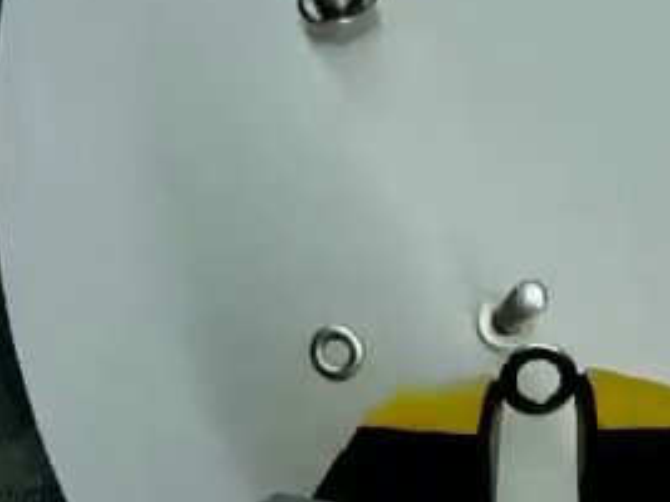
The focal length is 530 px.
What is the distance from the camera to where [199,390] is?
0.201 metres

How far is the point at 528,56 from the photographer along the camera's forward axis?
0.697 feet

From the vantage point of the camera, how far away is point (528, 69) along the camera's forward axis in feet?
0.691

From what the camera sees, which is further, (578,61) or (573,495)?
(578,61)

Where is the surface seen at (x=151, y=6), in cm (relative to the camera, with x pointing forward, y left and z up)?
(25.6, 10.8, 12.1)

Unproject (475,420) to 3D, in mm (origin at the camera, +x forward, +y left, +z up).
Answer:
(87, -22, -30)

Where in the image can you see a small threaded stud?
(520, 309)

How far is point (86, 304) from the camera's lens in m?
0.218

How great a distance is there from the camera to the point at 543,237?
19.2 cm

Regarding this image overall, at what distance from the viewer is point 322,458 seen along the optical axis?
187 mm

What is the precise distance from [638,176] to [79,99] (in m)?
0.271

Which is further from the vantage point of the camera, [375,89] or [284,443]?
[375,89]

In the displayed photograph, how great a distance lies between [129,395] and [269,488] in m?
0.067

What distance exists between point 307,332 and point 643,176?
149 mm

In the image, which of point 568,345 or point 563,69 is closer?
point 568,345

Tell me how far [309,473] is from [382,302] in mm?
71

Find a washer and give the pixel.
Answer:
(535, 385)

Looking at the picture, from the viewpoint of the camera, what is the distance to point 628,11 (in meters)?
0.210

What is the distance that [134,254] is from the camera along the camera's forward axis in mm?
220
